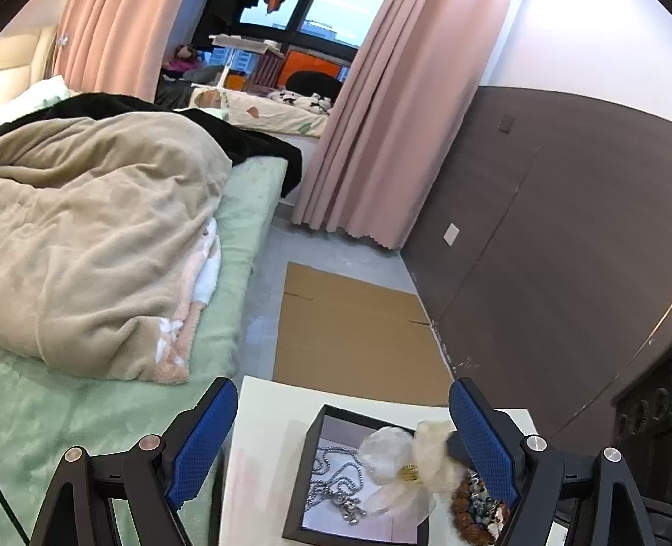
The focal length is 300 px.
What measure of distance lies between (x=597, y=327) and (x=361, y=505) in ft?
2.44

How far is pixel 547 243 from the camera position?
79.7 centimetres

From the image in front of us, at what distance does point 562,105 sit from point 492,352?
98.9 centimetres

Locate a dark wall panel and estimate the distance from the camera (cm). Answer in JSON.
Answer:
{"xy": [559, 231], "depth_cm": 75.7}

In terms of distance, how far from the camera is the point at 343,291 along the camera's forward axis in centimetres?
133.4

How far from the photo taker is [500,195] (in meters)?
1.08

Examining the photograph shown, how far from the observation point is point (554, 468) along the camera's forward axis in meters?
0.05

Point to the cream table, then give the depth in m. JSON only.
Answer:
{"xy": [261, 486], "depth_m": 0.208}

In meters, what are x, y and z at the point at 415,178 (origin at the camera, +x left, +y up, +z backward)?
(-0.426, 0.517, -1.537)

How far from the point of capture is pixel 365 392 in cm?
90.0

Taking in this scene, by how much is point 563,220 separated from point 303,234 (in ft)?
4.27

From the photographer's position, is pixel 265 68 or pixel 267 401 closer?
pixel 267 401

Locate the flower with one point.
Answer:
(403, 462)

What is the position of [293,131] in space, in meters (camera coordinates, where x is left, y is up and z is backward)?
(0.226, 0.762, -1.488)

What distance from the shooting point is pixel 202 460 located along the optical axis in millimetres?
72

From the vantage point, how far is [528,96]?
0.96 meters

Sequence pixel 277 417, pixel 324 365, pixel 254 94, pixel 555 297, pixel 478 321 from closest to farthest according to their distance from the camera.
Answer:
pixel 277 417 < pixel 555 297 < pixel 324 365 < pixel 478 321 < pixel 254 94

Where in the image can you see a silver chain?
(339, 486)

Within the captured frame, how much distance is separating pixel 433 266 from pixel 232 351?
1.28 metres

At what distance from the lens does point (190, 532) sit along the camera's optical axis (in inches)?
5.95

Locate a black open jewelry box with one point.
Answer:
(308, 452)

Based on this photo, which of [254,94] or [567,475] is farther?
[254,94]
